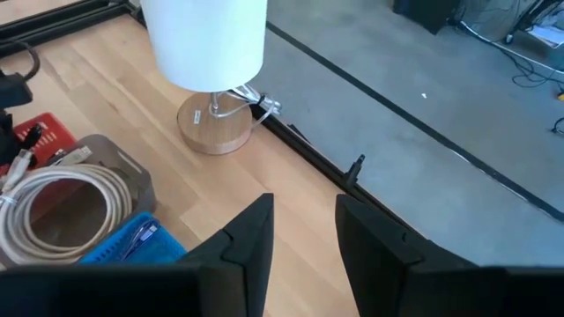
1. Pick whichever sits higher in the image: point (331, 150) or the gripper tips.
Point (331, 150).
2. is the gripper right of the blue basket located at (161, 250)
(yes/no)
Yes.
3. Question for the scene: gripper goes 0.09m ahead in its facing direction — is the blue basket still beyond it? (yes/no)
Yes.
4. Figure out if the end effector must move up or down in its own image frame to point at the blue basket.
Down.
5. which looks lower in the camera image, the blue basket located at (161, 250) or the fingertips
The blue basket located at (161, 250).
